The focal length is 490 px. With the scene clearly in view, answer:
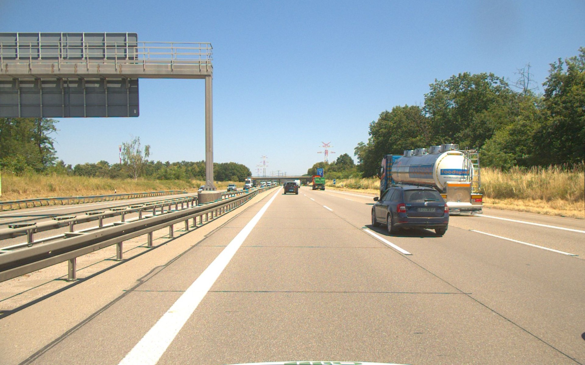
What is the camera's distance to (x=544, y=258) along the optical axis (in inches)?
404

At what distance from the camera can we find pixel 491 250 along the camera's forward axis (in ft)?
38.0

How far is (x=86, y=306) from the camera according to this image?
19.6 ft

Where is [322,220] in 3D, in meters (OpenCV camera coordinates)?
(1.04, 1.62, 20.28)

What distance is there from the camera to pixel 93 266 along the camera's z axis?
8.99 m

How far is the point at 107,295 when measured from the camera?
664 centimetres

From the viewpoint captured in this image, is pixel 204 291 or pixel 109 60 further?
pixel 109 60

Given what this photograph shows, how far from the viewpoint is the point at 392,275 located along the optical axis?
8.31 metres

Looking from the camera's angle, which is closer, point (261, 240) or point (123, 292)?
point (123, 292)

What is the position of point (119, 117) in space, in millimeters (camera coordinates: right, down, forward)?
(-10095, -3341, 27884)

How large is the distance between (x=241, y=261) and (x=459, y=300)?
4.48 meters

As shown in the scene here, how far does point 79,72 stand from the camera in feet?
87.3

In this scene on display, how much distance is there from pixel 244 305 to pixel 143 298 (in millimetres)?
1416

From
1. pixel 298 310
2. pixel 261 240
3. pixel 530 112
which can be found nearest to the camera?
pixel 298 310

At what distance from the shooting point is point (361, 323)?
5382 mm

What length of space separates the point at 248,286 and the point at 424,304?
2509 millimetres

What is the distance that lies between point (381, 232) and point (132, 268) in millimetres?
9029

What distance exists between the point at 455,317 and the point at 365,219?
621 inches

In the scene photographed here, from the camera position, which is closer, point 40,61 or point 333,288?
point 333,288

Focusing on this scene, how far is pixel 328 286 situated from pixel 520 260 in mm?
4935

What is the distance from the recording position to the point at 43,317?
553 centimetres

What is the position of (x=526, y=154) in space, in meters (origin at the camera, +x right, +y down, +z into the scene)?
(24.89, -2.66, 53.39)

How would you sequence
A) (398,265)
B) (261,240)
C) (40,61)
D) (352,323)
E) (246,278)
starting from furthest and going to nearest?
1. (40,61)
2. (261,240)
3. (398,265)
4. (246,278)
5. (352,323)
